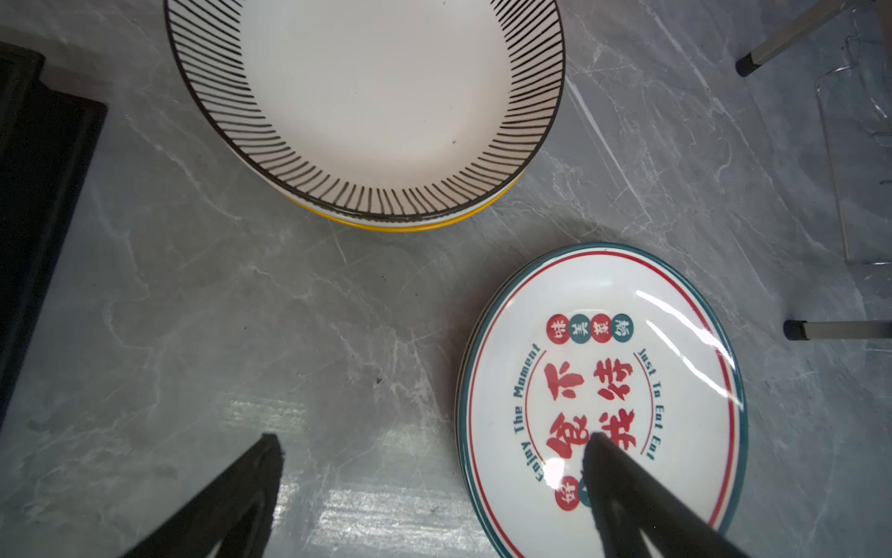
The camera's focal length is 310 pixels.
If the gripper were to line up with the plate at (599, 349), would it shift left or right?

right

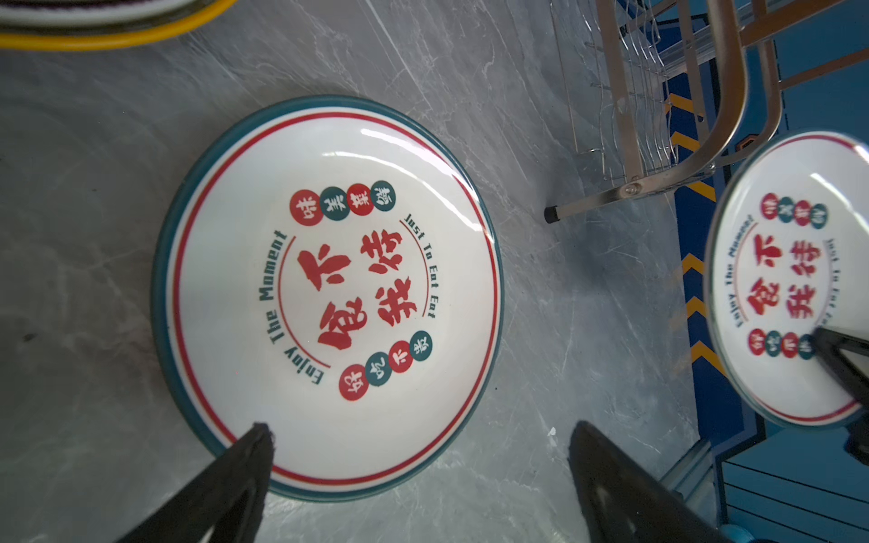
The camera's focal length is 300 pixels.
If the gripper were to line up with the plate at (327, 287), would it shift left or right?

left

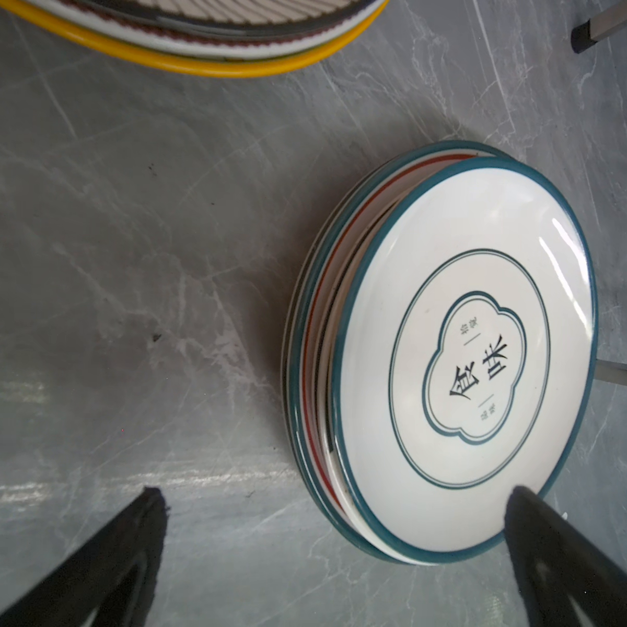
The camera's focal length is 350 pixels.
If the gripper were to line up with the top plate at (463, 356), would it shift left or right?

right

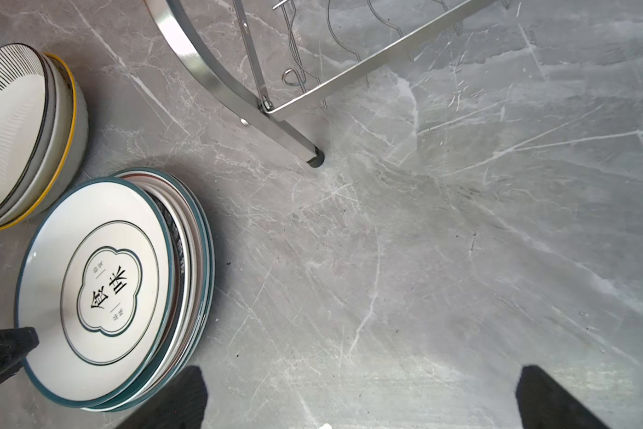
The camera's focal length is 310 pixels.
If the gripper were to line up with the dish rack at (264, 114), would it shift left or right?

left

